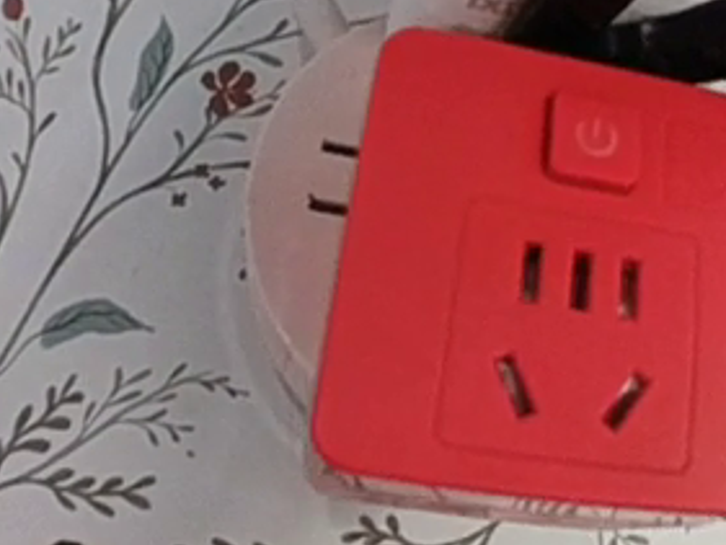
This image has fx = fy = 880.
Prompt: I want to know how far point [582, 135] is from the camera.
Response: 10.8 centimeters.

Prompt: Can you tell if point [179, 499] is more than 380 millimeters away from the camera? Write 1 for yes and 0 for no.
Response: 0

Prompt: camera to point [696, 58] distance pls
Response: 11.6 centimeters.

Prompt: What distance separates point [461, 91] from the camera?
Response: 11.0 centimeters.

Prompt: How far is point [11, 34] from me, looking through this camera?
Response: 22.2 centimeters.

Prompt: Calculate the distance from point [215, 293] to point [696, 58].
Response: 13.3 centimeters.

